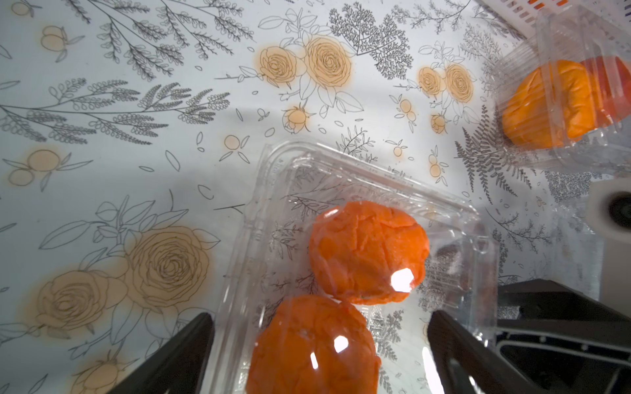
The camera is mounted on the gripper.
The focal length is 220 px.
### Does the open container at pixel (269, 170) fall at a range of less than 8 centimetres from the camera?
No.

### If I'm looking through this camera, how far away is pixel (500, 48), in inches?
10.4 inches.

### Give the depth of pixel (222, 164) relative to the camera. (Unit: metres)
0.141 metres.

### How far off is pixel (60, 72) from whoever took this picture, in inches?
4.6 inches.

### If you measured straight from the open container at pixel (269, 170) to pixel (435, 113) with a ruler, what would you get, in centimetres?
16.8 centimetres.

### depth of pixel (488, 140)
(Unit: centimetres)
23.4 centimetres.

